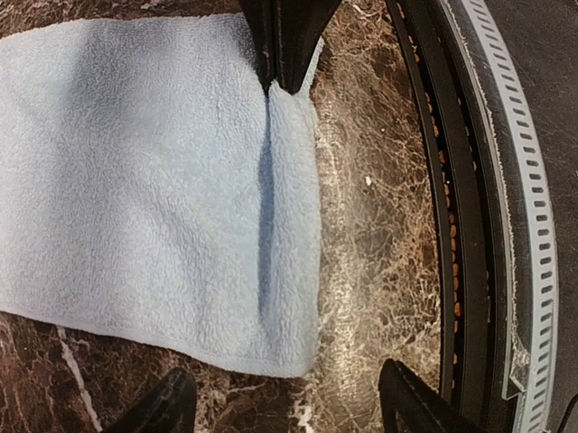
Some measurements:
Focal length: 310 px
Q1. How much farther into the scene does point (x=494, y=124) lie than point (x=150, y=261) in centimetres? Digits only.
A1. 4.6

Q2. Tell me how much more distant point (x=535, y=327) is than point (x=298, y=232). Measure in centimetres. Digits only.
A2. 2.9

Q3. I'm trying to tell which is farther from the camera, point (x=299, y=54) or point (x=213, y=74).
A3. point (x=213, y=74)

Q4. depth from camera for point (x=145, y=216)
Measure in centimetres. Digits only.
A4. 14.0

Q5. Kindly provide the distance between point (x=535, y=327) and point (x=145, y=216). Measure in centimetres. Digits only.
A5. 26.5

